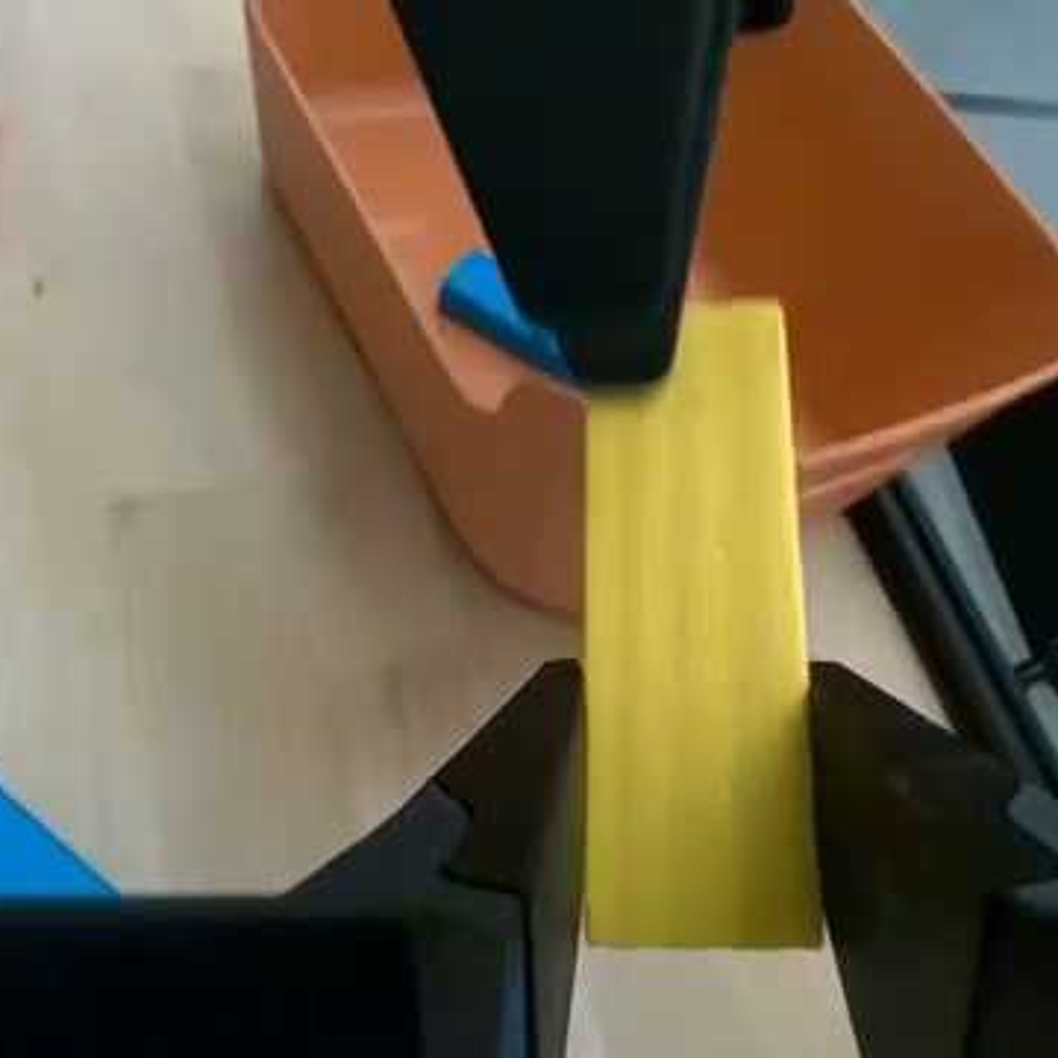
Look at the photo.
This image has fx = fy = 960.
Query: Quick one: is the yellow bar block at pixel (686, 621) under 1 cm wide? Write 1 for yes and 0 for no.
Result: 0
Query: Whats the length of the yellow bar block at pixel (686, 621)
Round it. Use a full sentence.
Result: The longest side of the yellow bar block at pixel (686, 621) is approximately 7 cm.
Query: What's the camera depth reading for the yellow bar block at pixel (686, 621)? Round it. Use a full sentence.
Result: Looking through the camera, the yellow bar block at pixel (686, 621) is about 10 cm away.
